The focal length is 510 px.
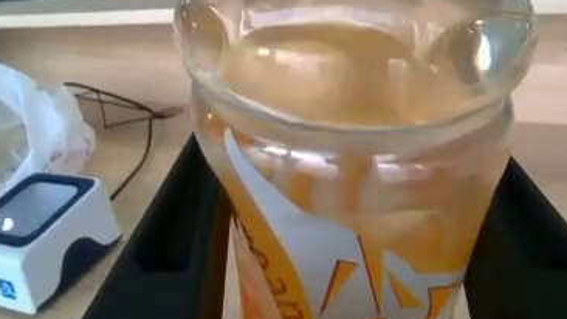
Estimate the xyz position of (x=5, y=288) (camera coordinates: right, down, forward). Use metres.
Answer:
(-0.223, 0.103, 0.420)

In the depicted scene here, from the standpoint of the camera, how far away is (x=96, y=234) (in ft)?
1.57

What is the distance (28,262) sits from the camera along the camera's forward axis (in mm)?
412

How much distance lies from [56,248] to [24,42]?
0.65 m

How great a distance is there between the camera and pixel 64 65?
92.8cm

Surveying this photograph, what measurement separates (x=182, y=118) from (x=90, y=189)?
32.2cm

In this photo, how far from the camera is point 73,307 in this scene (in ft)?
1.43

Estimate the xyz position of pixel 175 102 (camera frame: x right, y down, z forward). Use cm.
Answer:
(-17.7, -9.4, 84.1)

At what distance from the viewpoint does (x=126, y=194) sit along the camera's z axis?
595 millimetres

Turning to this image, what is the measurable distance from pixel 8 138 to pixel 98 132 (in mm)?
119

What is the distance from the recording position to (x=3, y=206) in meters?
0.47

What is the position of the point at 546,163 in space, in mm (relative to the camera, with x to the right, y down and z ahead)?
(271, 4, 515)

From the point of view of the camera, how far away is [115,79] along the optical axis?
0.89 meters

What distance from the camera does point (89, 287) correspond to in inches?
17.88

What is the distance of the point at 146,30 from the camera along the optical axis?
80.3cm
